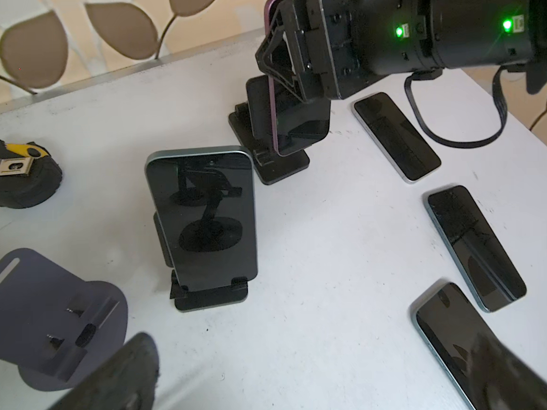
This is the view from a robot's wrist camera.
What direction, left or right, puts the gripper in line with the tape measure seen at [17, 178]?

Left

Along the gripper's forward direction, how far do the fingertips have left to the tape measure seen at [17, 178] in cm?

21.7 cm

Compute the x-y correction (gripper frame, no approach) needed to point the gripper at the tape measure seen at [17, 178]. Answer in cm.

Left: 29.3 cm / down: 5.8 cm

